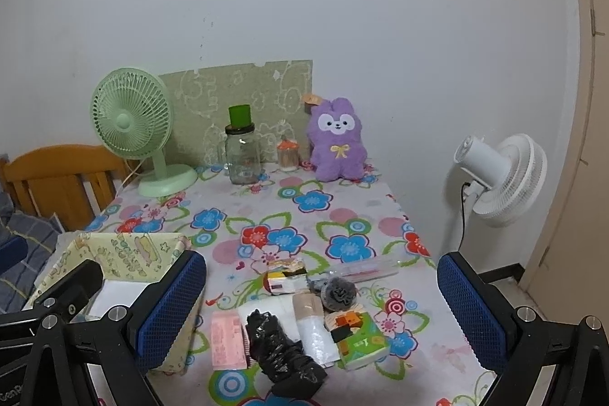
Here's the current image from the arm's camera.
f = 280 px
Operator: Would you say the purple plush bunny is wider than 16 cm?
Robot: no
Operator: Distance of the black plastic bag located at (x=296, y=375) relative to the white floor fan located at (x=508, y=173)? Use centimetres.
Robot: 72.0 cm
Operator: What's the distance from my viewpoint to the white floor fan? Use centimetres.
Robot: 64.8 cm
